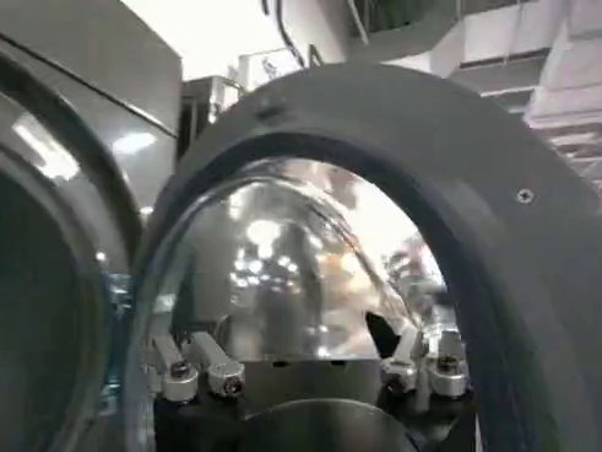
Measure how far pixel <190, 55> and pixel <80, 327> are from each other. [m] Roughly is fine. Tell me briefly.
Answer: 1.8 metres
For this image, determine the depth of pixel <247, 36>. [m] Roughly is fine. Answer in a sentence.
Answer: That's 2.6 metres.
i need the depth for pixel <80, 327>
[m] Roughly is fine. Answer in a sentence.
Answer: Its depth is about 0.5 metres.
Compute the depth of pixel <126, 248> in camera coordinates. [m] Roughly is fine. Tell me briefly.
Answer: About 0.5 metres from the camera.
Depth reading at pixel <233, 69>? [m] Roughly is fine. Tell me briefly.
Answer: 2.4 metres, roughly.
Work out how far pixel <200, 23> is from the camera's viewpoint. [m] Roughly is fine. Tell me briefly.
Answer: 2.1 metres or so.
